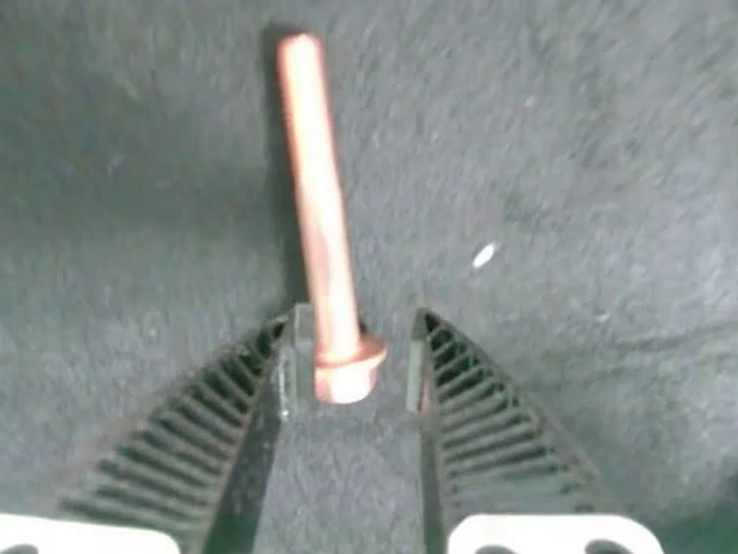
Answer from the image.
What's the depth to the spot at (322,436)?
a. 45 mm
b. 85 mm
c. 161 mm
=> c. 161 mm
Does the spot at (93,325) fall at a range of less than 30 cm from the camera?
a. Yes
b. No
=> a. Yes
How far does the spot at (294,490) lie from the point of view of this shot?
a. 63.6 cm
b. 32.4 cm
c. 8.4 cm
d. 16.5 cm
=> d. 16.5 cm
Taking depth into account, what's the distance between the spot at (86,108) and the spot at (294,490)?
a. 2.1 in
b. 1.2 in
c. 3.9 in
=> c. 3.9 in
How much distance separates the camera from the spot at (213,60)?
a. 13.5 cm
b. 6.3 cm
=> a. 13.5 cm
